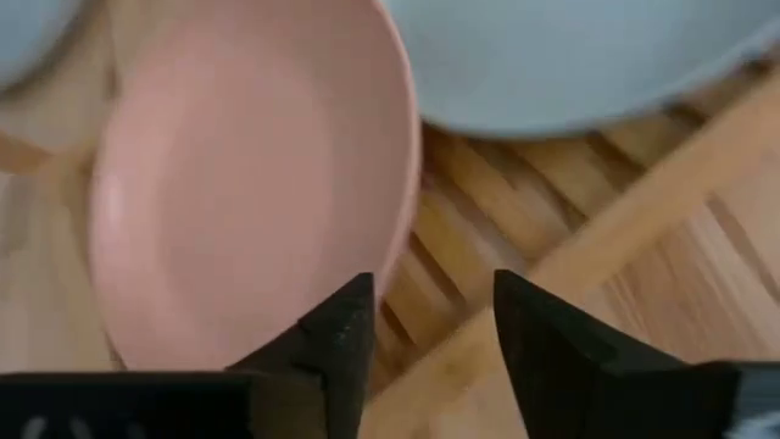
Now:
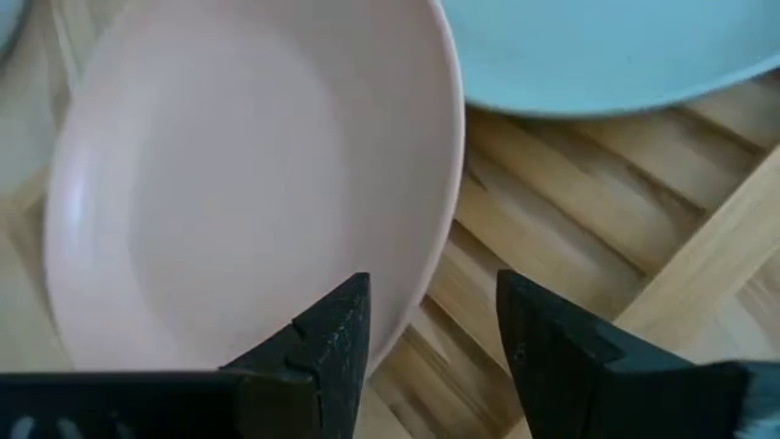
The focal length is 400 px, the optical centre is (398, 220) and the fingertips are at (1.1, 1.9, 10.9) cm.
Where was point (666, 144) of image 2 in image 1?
[577, 163]
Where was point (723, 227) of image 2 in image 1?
[599, 231]
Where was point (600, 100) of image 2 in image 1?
[532, 120]
